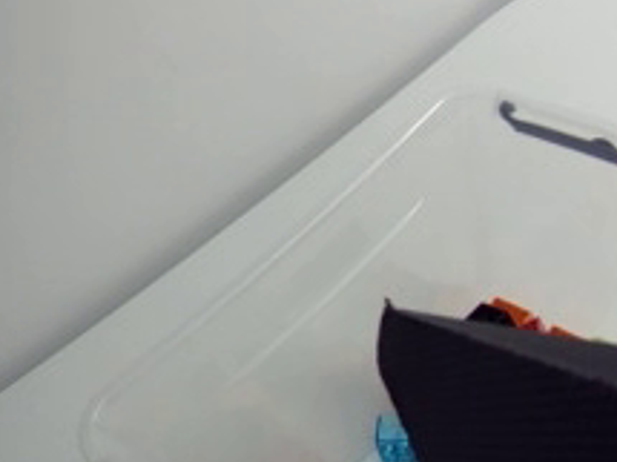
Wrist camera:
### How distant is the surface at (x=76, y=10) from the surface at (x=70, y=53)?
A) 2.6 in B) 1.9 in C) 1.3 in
C)

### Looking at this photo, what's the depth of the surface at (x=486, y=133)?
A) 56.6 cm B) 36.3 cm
B)

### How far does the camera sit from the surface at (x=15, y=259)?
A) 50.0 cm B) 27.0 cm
A)

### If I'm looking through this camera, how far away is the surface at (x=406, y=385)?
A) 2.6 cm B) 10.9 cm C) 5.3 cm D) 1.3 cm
B)

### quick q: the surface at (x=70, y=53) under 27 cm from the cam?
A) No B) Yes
A)

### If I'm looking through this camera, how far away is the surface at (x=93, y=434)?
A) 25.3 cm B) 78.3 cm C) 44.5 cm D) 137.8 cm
A)

